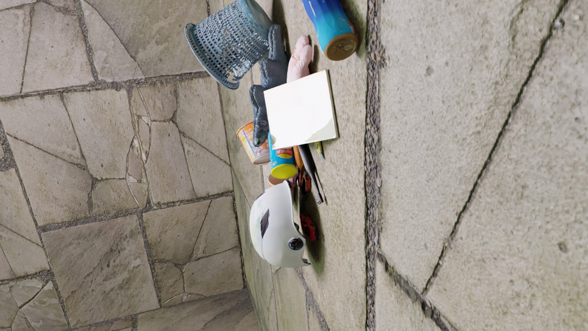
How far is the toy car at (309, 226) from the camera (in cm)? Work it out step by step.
Endpoints: (302, 214), (314, 241)
Actual span ~ 8.4 cm
Apparent span = sqrt((314 - 302)**2 + (241 - 214)**2) = 30 px
Focal length ~ 420 px
Distance = focal length * actual span / apparent span = 420 * 8.4 / 30 = 117.6 cm
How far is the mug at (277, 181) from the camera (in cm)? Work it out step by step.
Endpoints: (268, 184), (297, 184)
Actual span ~ 9.4 cm
Apparent span = 297 - 268 = 29 px
Distance = focal length * actual span / apparent span = 420 * 9.4 / 29 = 136.1 cm
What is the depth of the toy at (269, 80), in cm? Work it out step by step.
Endpoints: (275, 23), (255, 146)
Actual span ~ 32.5 cm
Apparent span = sqrt((275 - 255)**2 + (146 - 23)**2) = 125 px
Distance = focal length * actual span / apparent span = 420 * 32.5 / 125 = 109.2 cm
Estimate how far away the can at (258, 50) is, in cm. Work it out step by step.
Endpoints: (267, 40), (253, 64)
Actual span ~ 9.0 cm
Apparent span = sqrt((267 - 253)**2 + (64 - 40)**2) = 28 px
Distance = focal length * actual span / apparent span = 420 * 9.0 / 28 = 135.0 cm
